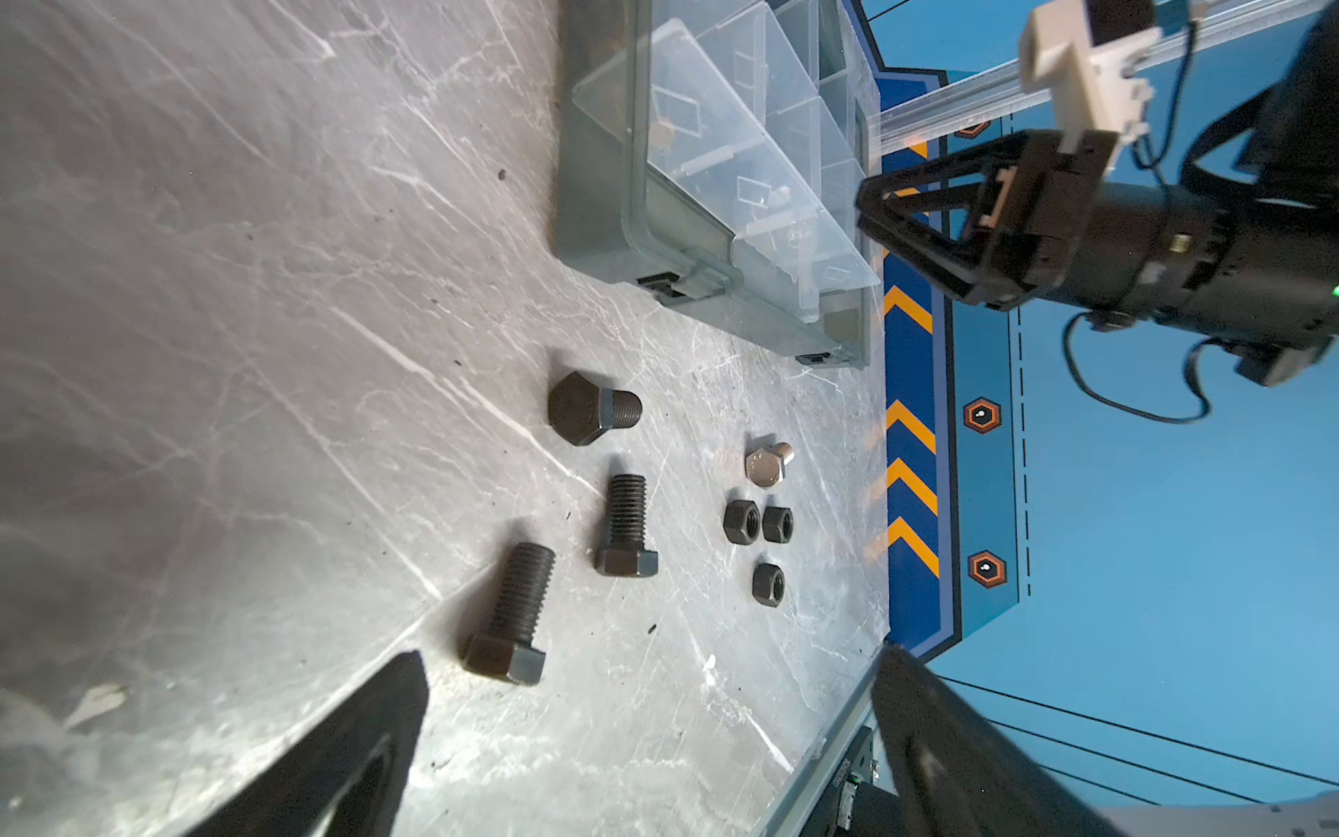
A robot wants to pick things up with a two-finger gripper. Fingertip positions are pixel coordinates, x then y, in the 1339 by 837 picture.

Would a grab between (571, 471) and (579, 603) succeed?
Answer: No

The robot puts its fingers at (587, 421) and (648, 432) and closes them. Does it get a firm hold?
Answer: No

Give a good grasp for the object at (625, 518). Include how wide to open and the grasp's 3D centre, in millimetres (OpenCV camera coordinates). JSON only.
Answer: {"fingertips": [[580, 520], [648, 529]], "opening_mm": 45, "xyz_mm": [-16, 47, 207]}

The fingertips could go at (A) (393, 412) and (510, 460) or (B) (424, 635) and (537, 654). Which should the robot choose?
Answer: B

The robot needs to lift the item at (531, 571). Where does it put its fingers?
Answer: [[448, 589], [545, 611]]

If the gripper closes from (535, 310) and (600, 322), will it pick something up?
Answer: No

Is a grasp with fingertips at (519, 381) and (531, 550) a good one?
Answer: No

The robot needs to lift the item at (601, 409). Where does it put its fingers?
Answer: [[568, 332], [571, 487]]

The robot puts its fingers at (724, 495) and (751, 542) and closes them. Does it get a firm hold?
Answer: Yes

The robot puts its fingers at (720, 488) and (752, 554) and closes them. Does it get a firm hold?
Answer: Yes

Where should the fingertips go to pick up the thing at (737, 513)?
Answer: [[734, 560], [741, 483]]

